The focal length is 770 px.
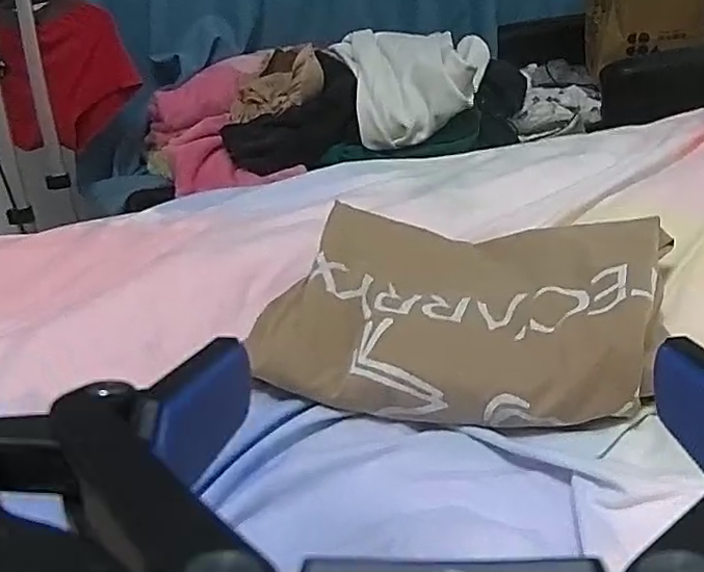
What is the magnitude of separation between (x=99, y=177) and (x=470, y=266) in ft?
4.09

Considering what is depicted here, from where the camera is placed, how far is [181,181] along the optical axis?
143.0 centimetres

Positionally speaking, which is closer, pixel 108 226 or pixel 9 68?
pixel 108 226

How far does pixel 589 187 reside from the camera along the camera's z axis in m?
0.69

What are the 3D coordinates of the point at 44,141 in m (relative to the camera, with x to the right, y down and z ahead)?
(-0.592, -0.254, 1.374)

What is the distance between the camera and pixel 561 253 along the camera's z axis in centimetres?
50.2

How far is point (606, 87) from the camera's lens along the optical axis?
122.4 centimetres

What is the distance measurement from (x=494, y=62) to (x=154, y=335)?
1.04 metres

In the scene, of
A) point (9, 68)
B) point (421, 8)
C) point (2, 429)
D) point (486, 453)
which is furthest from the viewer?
point (421, 8)

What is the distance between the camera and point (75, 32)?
133.0cm

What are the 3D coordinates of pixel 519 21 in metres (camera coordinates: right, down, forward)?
(0.426, -0.679, 1.872)

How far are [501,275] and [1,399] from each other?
1.151 feet

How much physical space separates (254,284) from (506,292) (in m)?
0.21

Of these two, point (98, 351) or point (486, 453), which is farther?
point (98, 351)

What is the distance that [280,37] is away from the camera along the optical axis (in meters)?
1.74

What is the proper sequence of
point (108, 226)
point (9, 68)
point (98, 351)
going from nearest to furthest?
point (98, 351)
point (108, 226)
point (9, 68)

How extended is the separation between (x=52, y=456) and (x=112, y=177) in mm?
1563

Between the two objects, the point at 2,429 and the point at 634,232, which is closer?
the point at 2,429

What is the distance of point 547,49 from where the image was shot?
1.83m

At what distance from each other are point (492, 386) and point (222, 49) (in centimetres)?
140.4

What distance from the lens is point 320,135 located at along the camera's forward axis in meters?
1.33

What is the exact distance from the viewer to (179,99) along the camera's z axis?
1.50 metres

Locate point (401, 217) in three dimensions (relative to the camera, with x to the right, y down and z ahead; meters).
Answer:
(0.044, -0.060, 0.680)
